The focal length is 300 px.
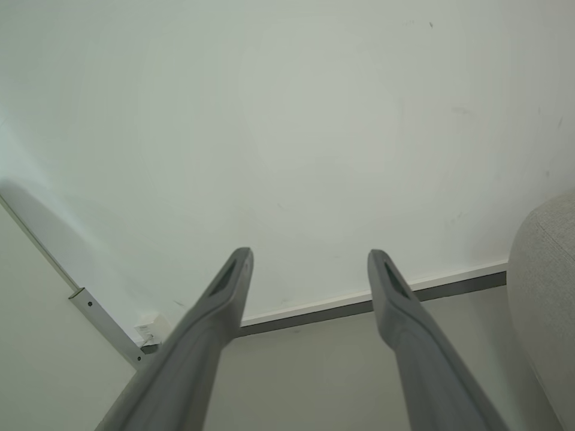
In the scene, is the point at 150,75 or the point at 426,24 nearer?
the point at 426,24

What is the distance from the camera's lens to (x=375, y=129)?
0.578 metres

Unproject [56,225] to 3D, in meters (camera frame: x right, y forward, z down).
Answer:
(-0.680, 0.913, 0.030)

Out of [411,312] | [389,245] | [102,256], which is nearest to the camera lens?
[411,312]

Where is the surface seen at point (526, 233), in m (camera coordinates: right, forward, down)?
(0.318, 0.359, 0.023)

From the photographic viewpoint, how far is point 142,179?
76.6 cm

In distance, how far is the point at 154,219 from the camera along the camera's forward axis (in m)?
0.811

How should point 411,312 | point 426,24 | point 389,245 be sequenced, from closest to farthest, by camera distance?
point 411,312 → point 426,24 → point 389,245

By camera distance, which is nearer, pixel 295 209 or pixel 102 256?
pixel 295 209

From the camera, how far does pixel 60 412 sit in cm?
67.2

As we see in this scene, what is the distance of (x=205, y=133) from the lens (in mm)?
672

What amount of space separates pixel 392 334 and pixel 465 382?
0.027m

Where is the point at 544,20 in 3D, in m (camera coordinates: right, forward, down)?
(0.409, 0.437, -0.316)

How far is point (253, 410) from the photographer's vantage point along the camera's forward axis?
26.71 inches

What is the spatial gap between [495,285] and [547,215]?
386mm

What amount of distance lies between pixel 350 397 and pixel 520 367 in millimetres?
336

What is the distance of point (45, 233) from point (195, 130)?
25.42 inches

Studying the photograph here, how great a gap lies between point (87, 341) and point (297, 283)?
1.886ft

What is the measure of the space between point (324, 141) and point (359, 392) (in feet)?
1.761

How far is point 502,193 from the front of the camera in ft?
1.853

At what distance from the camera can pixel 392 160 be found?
0.595m

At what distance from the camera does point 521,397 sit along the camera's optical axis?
0.431 meters

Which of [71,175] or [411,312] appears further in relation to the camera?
[71,175]
